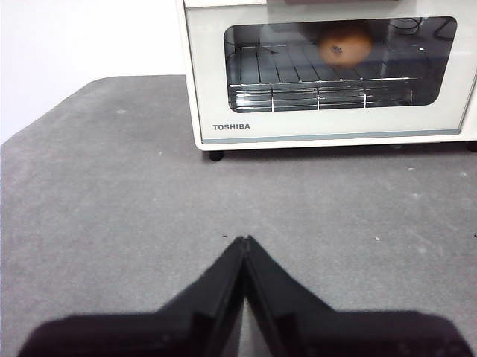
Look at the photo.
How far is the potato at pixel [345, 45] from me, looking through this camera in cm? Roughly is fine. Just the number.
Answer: 33
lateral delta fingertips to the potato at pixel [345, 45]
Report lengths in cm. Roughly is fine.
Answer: right by 10
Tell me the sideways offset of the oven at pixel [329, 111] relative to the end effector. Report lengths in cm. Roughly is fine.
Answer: right by 9
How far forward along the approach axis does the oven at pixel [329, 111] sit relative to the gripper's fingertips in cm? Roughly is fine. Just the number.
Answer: 27
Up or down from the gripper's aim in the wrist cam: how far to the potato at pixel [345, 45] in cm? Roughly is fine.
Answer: up by 8
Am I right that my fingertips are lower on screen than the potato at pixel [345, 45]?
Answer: yes
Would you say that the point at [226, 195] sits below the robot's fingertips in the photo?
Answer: no
